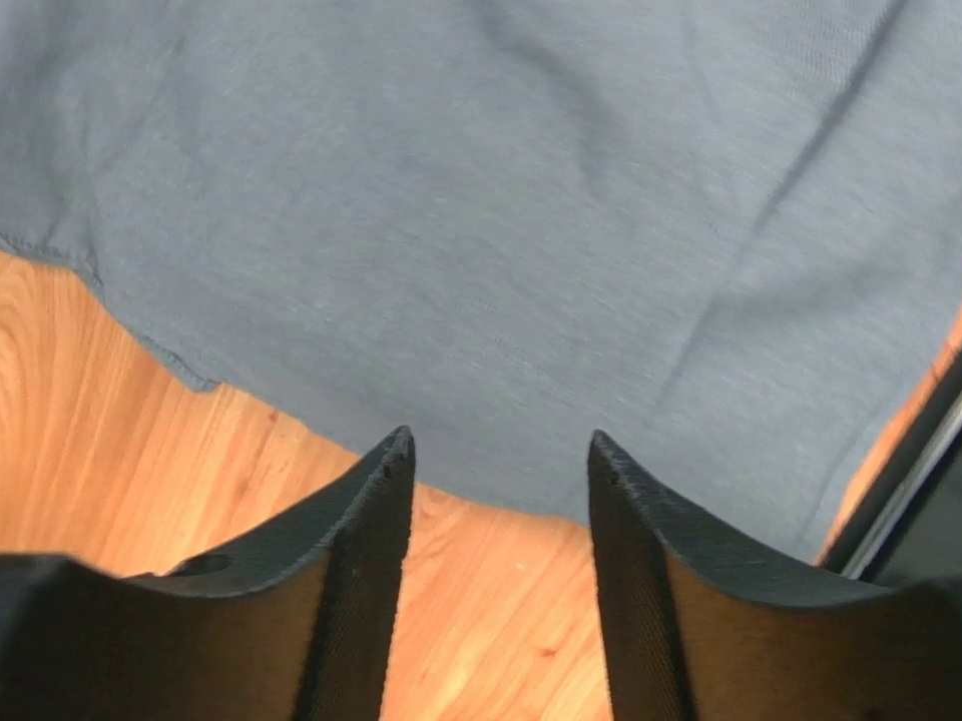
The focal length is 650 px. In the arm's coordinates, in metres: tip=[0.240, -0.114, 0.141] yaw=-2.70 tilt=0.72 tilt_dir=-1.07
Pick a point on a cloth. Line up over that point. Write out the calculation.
Cloth: pixel (510, 223)
Where the gripper would land: (522, 362)
Error right in the picture ≈ -0.005 m
Error up in the picture ≈ 0.059 m
Picture right, in the arm's axes = (cos(yaw), sin(yaw)) = (cos(-2.70), sin(-2.70)) = (-0.904, -0.427)
Picture up, in the arm's axes = (-sin(yaw), cos(yaw)) = (0.427, -0.904)
Move = error right · picture right + error up · picture up = -0.005 · (-0.904, -0.427) + 0.059 · (0.427, -0.904) = (0.030, -0.051) m
Target = tip + move = (0.240, -0.114) + (0.030, -0.051) = (0.270, -0.165) m
Length of the move = √(0.030² + (-0.051)²) = 0.059 m
Lined up already (within 0.02 m)? 0.059 ≥ 0.02, so no
